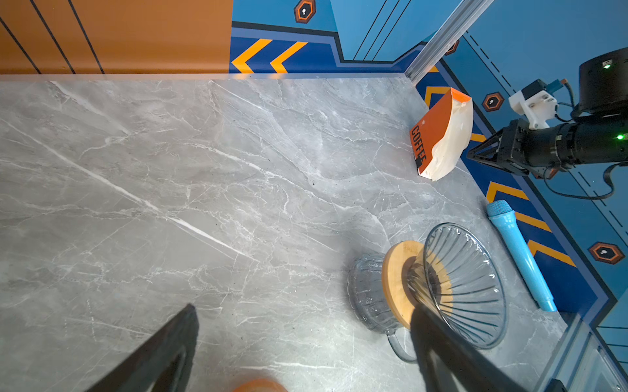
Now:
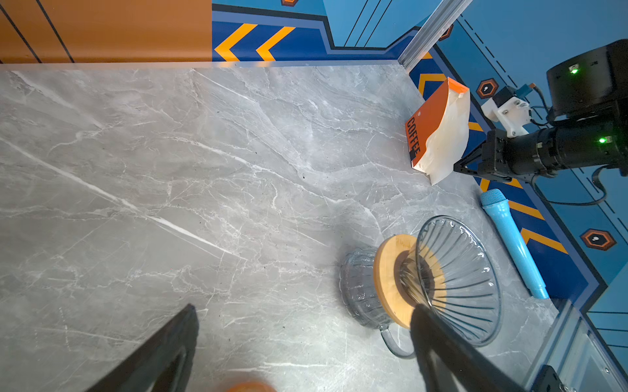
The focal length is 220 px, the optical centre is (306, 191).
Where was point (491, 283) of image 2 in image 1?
[496, 290]
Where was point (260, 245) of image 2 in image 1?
[272, 248]
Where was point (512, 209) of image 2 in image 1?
[519, 220]
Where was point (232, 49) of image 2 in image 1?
[247, 62]
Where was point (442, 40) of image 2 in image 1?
[448, 55]
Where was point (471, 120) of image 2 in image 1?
[475, 130]
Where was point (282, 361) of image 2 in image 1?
[292, 361]
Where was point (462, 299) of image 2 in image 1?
[467, 304]
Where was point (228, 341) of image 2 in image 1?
[241, 339]
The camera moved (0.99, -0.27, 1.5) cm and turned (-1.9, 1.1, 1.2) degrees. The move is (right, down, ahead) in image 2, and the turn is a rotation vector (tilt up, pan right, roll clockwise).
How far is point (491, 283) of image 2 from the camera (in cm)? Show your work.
In image 1: (496, 290)
Lens distortion: small, but non-square pixels can throw off triangulation
Estimated depth ≈ 23.1 cm
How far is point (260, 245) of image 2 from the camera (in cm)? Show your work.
In image 1: (272, 248)
Lens distortion: small
With the camera's turn undone = (272, 248) rotated by (1.9, -1.1, -1.2) degrees = (269, 241)
Shift in x = 269 - 260 = 9 px, too small to triangulate
Estimated depth ≈ 31.4 cm
